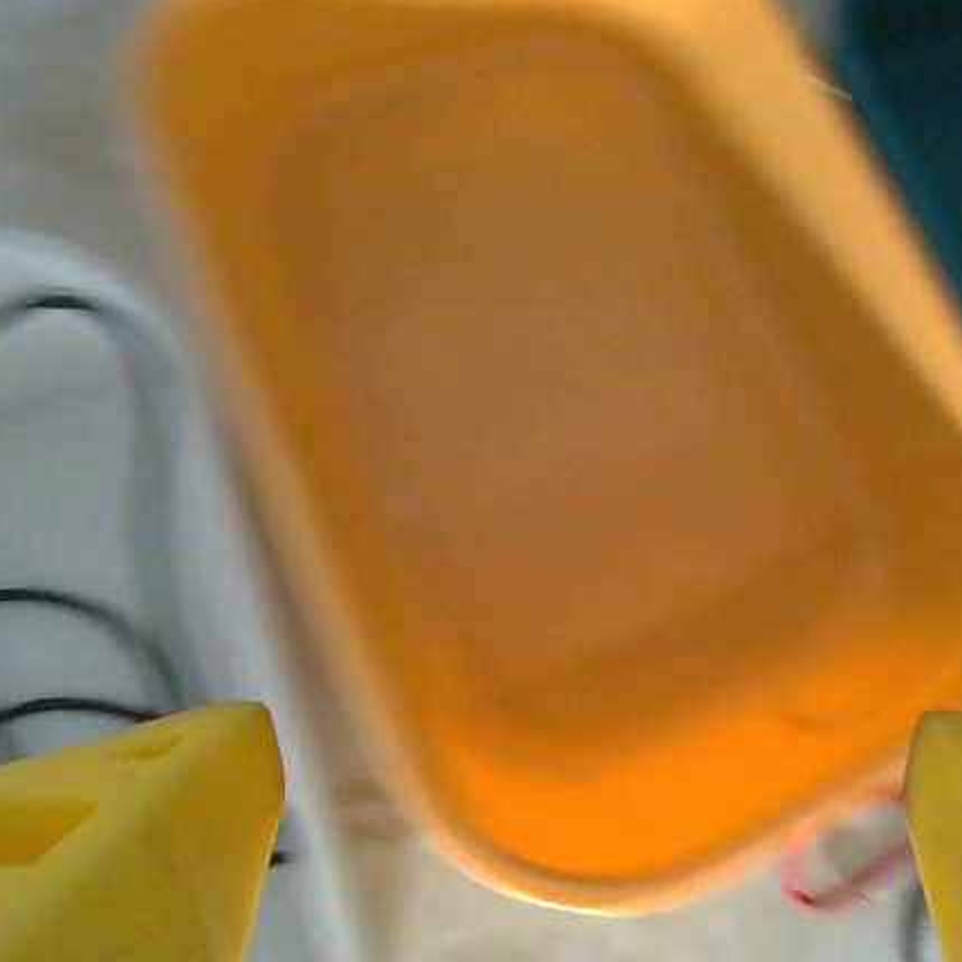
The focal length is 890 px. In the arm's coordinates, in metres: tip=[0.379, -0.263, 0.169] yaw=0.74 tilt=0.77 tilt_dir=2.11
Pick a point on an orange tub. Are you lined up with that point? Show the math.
Orange tub: at (653, 492)
Going straight down, the gripper lands at: (482, 719)
Gap right in the picture ≈ 0.047 m
Gap up in the picture ≈ 0.063 m
Picture right, in the arm's axes = (cos(yaw), sin(yaw)) = (cos(0.74), sin(0.74)) = (0.738, 0.674)
Picture up, in the arm's axes = (-sin(yaw), cos(yaw)) = (-0.674, 0.738)
Move = gap right × picture right + gap up × picture up = 0.047 × (0.738, 0.674) + 0.063 × (-0.674, 0.738) = (-0.008, 0.078) m
Target = tip + move = (0.379, -0.263) + (-0.008, 0.078) = (0.371, -0.185) m
Distance to move = √((-0.008)² + 0.078²) = 0.078 m
Lined up (within 0.02 m)? 0.078 ≥ 0.02, so no
